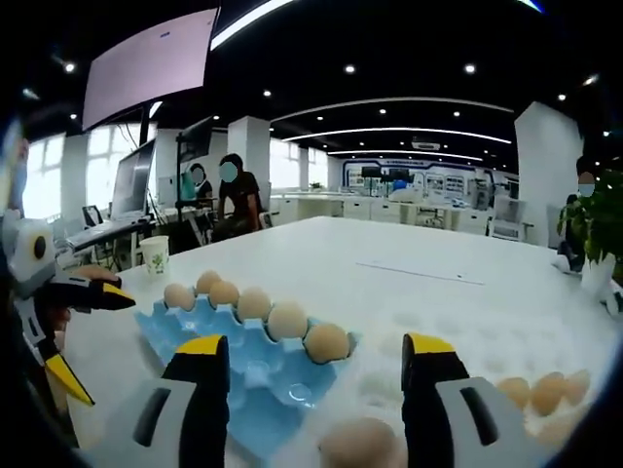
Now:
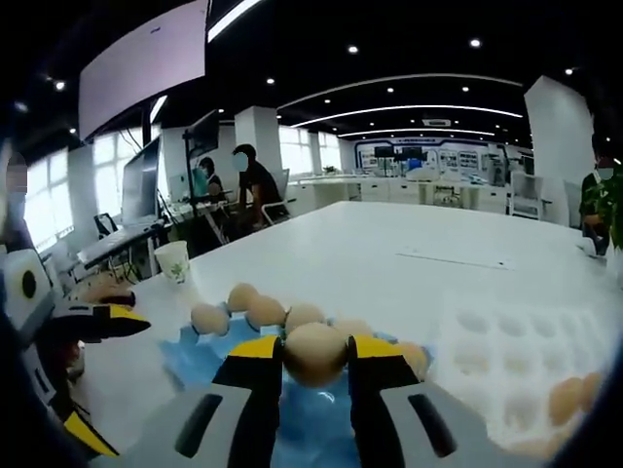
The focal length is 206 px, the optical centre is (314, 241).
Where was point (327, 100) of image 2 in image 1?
[320, 117]
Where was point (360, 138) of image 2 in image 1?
[349, 157]
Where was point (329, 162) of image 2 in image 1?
[316, 178]
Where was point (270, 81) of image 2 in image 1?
[266, 93]
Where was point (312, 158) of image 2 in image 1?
[300, 173]
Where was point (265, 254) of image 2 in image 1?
[237, 257]
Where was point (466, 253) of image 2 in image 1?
[427, 266]
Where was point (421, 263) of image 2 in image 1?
[379, 273]
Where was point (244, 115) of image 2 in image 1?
[238, 124]
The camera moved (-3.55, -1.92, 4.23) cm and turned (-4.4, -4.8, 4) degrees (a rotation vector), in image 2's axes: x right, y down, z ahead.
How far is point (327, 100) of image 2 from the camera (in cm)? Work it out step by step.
Same point in image 1: (320, 117)
Lens distortion: too large to triangulate
Depth by eye ≈ 400.5 cm
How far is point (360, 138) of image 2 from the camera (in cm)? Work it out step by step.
Same point in image 1: (349, 157)
Lens distortion: too large to triangulate
Depth by eye ≈ 563.0 cm
